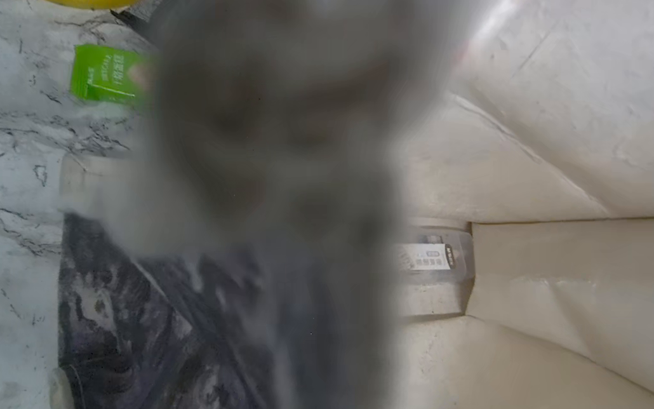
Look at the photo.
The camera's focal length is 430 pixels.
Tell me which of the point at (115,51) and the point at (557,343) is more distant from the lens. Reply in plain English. Between the point at (115,51) and the point at (557,343), the one lying at greater depth is the point at (115,51).
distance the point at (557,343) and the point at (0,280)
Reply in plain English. Taking depth into account, the point at (557,343) and the point at (0,280) are 14.4 inches apart.
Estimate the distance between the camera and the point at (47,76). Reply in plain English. The camera sees the point at (47,76) at a depth of 12.7 inches.
